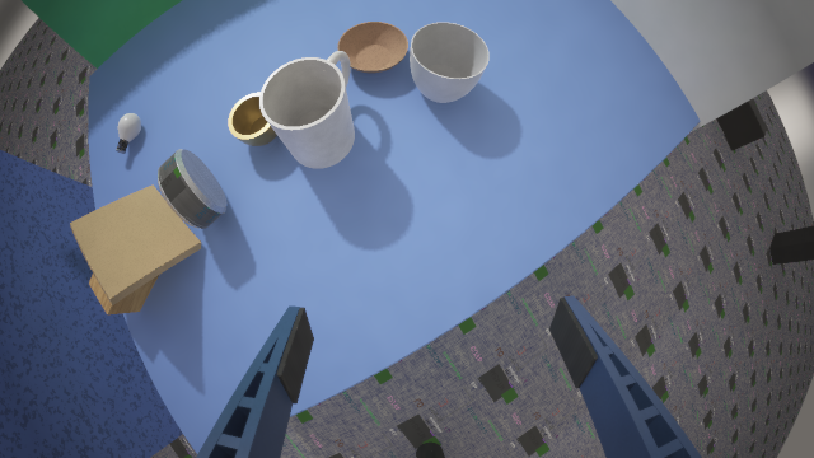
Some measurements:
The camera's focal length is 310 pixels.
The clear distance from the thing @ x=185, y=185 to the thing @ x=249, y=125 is 1.9 inches.
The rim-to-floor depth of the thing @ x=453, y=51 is 2.5 inches.
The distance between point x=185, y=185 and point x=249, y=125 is 4.8 inches.
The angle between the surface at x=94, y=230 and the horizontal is 49°.
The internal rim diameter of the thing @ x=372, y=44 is 3.2 inches.
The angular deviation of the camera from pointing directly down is 9°.
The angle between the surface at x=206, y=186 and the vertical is 0°.
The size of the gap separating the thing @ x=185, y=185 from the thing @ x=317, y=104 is 3.5 inches.
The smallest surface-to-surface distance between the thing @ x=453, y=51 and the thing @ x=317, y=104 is 2.5 inches.
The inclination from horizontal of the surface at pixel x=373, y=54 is 0°.
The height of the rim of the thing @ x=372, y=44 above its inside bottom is 1.0 inches.
